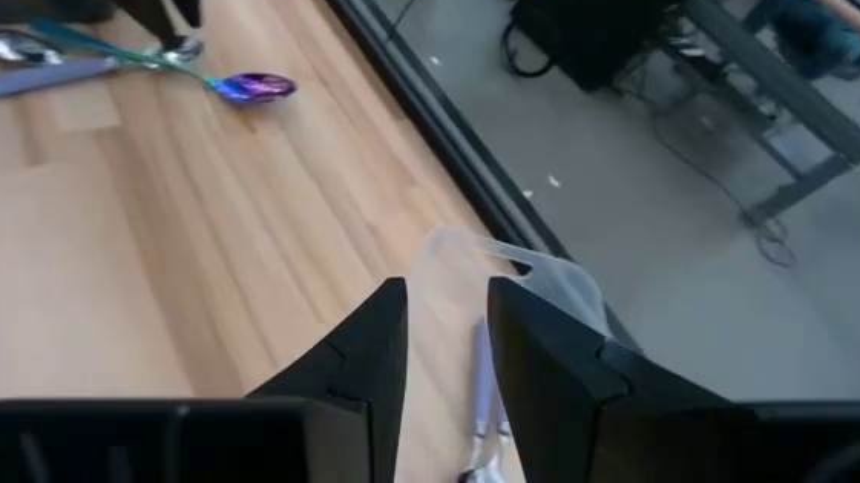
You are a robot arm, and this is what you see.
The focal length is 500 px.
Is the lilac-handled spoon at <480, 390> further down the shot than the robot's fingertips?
Yes.
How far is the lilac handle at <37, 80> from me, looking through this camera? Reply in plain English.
Estimated at 36.8cm.
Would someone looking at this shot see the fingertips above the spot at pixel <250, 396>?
Yes.
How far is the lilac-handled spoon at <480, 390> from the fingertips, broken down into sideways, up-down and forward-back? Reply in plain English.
The move is 4.2cm right, 19.9cm down and 20.2cm forward.
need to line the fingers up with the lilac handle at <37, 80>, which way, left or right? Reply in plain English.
Left, that's it.
